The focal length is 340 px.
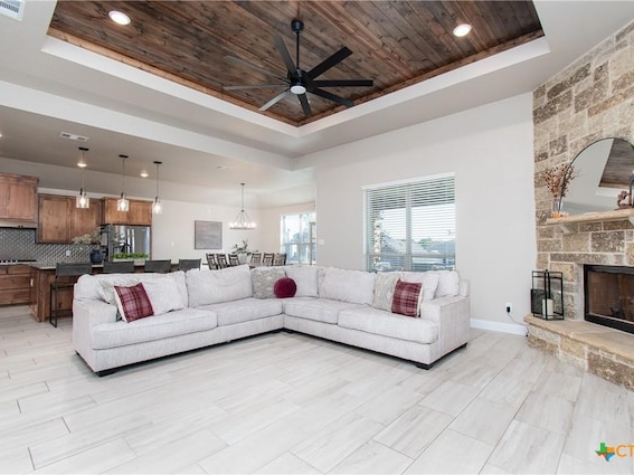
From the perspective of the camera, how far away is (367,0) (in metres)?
3.02

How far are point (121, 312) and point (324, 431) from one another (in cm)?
239

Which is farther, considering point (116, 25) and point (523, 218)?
point (523, 218)

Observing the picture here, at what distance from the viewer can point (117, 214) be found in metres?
8.31

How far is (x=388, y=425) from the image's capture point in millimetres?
2175

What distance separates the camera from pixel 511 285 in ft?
14.2

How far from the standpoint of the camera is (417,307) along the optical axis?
3.43 metres

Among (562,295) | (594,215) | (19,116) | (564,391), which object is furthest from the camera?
(19,116)

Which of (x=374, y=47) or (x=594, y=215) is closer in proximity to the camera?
(x=594, y=215)

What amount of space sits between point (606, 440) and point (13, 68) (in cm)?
604

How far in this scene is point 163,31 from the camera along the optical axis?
3.54 metres

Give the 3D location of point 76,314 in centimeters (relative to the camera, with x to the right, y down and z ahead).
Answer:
(-246, 79, 361)

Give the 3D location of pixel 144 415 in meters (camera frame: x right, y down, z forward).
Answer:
(-1.18, 1.23, 2.40)

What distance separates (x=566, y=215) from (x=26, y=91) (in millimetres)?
6339

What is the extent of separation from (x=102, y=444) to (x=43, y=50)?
3617mm

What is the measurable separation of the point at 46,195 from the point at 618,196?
32.2 ft

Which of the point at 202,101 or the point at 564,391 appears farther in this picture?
the point at 202,101

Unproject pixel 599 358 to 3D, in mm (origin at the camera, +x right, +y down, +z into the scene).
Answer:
(2463, 1050, 2828)

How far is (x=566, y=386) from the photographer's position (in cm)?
267

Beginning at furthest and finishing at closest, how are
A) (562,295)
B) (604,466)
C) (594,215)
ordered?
(562,295) → (594,215) → (604,466)

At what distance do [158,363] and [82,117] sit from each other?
11.1 ft

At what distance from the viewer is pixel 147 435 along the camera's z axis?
7.03 ft

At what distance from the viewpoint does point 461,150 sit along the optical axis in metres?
4.84
